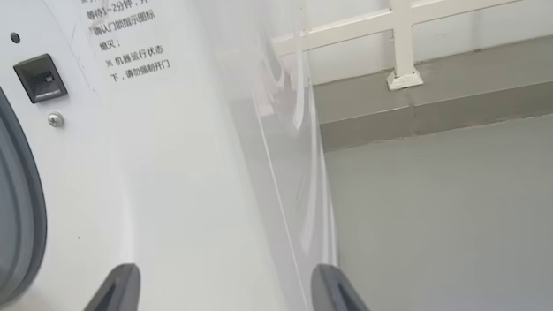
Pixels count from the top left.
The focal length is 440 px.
Question: Which would the camera see as farther away: the surface at (427, 238) or the surface at (337, 46)?
Answer: surface at (337, 46)

Question: how far the surface at (427, 238) from the surface at (329, 95)
Report lengths in cm.
Answer: 44.6

Question: The surface at (61, 170) — depth, in cm?
Answer: 23.6

Question: Which sits in front relative to the camera, the surface at (184, 69) or the surface at (329, 95)?
Answer: surface at (184, 69)

Question: Tell me the distance from the camera to the surface at (423, 79). Report lengths in cm.
Answer: 101.4

